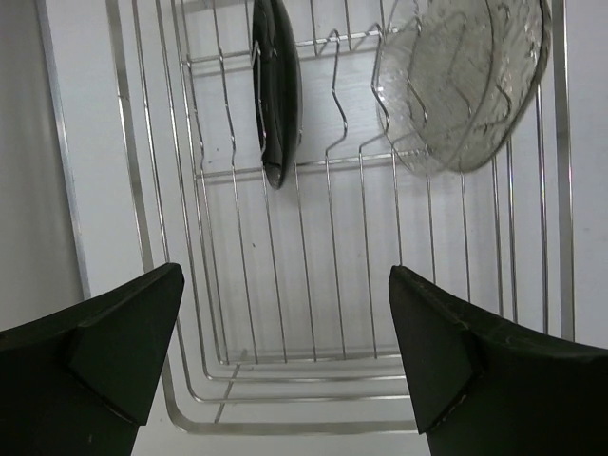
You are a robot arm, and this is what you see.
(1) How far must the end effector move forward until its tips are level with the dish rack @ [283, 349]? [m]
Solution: roughly 0.072 m
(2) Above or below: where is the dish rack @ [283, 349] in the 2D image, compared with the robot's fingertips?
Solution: below
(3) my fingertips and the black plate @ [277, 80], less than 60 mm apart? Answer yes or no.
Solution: no
